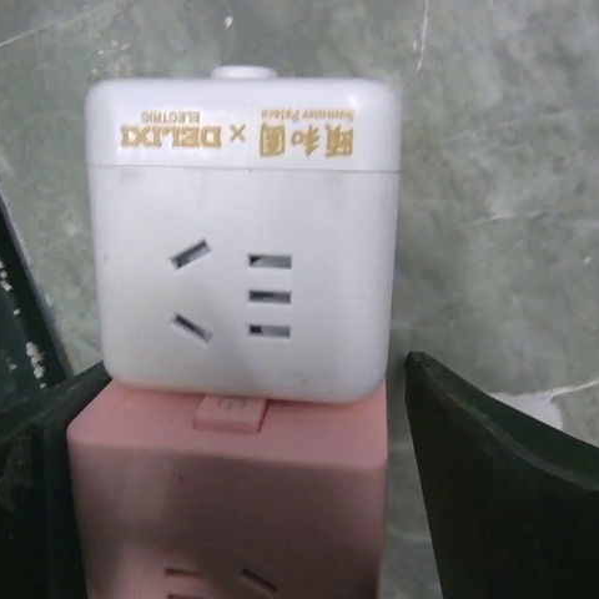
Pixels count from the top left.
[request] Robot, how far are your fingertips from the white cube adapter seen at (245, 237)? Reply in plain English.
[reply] The white cube adapter seen at (245, 237) sits 66 mm from the gripper's fingertips.
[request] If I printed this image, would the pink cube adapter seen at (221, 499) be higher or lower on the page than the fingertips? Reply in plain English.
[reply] The pink cube adapter seen at (221, 499) is lower in the image.
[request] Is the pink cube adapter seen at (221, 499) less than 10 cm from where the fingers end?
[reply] Yes.
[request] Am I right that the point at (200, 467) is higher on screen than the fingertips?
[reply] No.
